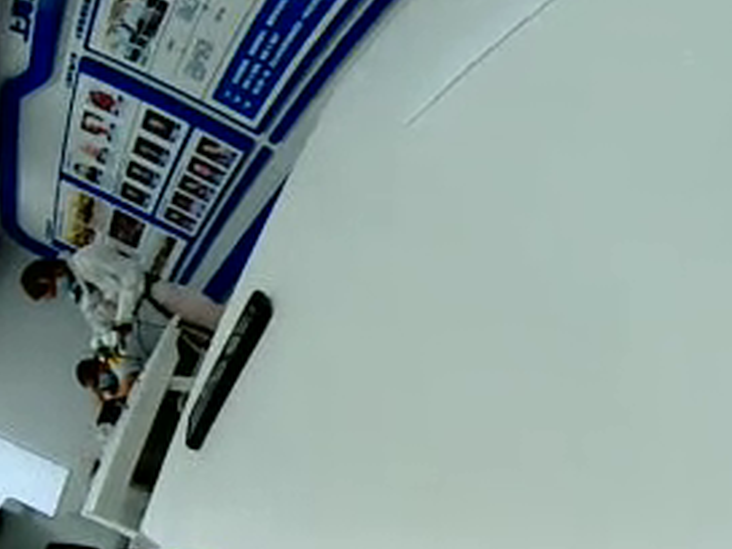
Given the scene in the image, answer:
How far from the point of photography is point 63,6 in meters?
2.232

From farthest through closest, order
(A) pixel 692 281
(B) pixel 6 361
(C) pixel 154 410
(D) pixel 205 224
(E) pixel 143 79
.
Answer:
(B) pixel 6 361 > (D) pixel 205 224 > (E) pixel 143 79 > (C) pixel 154 410 > (A) pixel 692 281

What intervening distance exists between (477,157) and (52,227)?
415.1cm

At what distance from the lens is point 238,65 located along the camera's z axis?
2.407 m

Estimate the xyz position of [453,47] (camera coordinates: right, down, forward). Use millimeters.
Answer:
(71, -197, 455)

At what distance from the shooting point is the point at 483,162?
0.868 feet

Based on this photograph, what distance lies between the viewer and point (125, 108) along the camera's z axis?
271.3cm

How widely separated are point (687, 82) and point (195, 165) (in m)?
3.037

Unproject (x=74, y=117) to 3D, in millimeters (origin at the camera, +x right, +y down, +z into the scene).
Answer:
(-1582, -965, 2814)

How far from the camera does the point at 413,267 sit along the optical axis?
26.9 centimetres

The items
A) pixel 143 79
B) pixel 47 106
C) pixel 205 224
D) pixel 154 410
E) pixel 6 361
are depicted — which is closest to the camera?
pixel 154 410

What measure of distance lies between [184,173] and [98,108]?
61.7 cm

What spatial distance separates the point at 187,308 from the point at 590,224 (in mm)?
2269

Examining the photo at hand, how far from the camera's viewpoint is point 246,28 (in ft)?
7.347

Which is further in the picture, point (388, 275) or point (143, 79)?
point (143, 79)

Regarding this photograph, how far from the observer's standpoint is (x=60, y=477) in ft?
11.538

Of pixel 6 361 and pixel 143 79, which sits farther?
pixel 6 361

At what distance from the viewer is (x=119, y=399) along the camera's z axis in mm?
2741

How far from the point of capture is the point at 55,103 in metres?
2.748

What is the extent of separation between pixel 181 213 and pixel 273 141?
0.905m

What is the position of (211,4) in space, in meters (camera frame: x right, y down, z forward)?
(-0.627, -1.176, 2.161)

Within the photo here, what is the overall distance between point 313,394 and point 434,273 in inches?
3.93

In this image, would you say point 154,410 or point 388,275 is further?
point 154,410
